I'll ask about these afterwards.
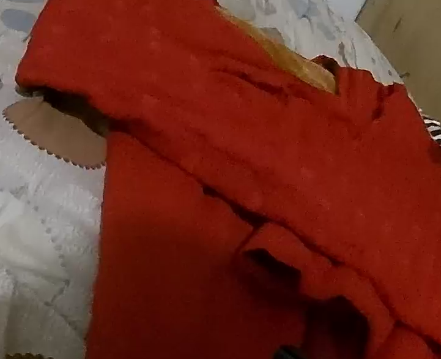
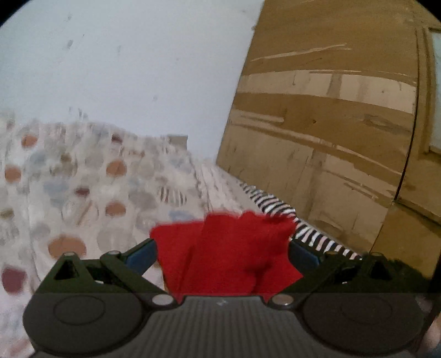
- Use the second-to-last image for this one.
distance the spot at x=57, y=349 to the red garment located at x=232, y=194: 4.8 inches
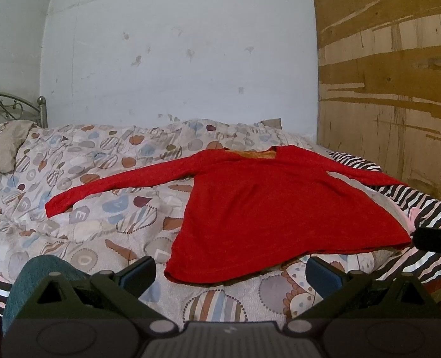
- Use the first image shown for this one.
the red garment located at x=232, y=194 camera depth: 9.3 inches
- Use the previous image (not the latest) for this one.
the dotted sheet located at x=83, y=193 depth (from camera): 14.6 inches
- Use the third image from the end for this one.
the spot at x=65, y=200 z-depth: 7.7 inches
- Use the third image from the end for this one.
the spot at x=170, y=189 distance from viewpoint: 8.8 inches
